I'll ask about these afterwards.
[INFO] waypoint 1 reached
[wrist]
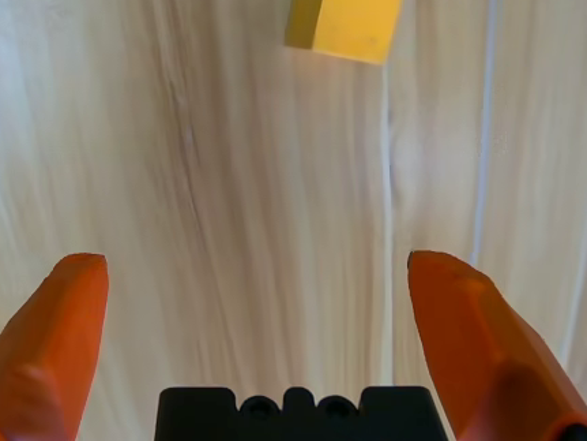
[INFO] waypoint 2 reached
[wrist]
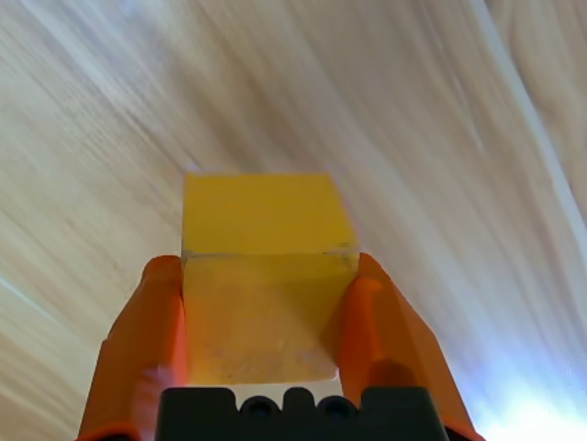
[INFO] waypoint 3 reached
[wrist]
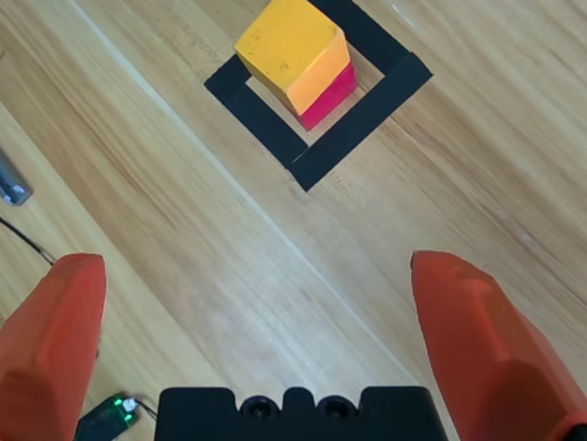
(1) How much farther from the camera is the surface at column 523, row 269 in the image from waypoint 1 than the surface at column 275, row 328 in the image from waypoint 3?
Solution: 8 cm
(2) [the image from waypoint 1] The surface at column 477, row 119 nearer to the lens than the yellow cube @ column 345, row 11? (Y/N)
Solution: N
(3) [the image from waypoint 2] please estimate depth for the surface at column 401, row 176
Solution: 22 cm
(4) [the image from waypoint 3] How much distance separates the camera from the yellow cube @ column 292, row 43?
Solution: 26 cm
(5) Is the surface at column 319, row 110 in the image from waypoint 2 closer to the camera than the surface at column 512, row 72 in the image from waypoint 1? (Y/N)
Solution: Y
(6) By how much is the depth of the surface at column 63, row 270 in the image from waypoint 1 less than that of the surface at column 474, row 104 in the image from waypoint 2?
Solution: 9 cm
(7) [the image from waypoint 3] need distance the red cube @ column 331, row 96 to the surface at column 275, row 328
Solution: 14 cm
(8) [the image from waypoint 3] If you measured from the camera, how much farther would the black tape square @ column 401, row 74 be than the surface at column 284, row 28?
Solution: 7 cm
